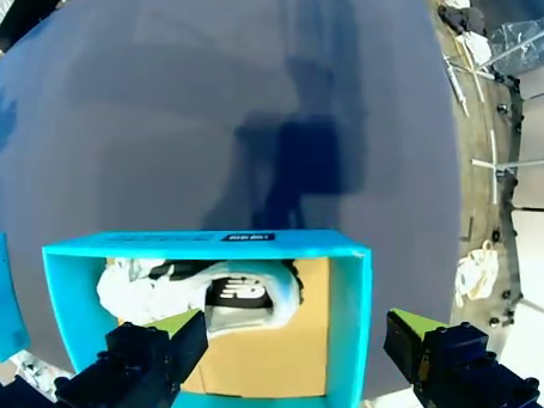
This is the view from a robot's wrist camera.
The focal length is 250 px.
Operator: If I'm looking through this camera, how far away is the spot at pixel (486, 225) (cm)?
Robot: roughly 110.3 cm
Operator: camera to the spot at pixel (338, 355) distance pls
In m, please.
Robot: roughly 0.278 m
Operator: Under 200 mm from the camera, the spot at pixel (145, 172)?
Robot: nope
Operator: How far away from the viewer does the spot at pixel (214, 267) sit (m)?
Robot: roughly 0.260 m
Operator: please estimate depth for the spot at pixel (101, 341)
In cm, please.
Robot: roughly 28.5 cm
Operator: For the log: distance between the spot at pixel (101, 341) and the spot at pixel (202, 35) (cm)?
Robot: roughly 51.7 cm
